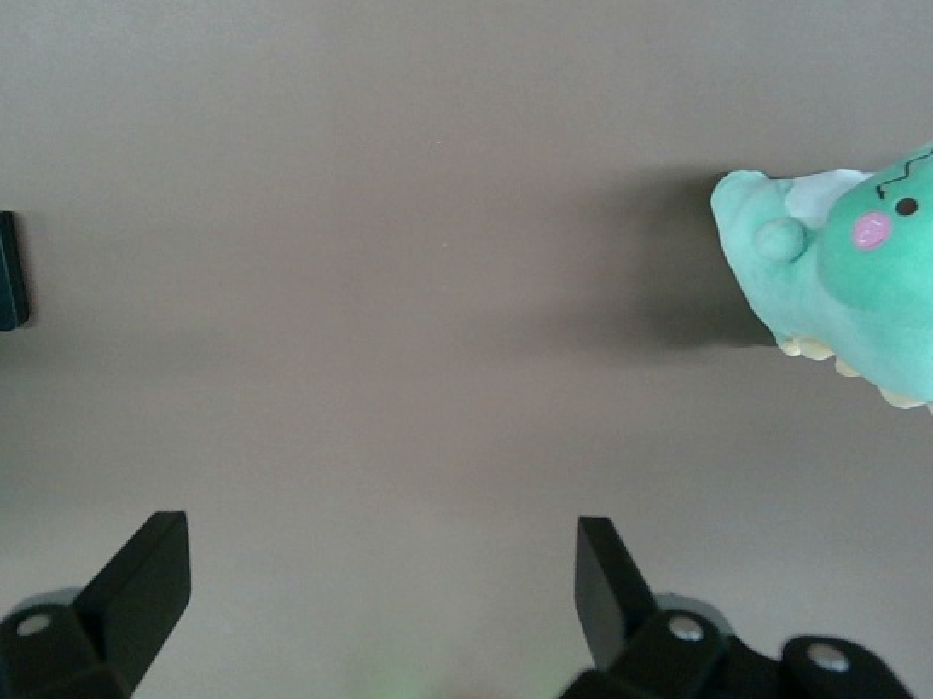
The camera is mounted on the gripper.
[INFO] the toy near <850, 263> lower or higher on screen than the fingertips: higher
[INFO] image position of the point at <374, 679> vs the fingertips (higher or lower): lower
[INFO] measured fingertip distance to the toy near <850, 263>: 26.8 cm
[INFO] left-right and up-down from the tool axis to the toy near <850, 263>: 21.2 cm to the right and 5.6 cm up
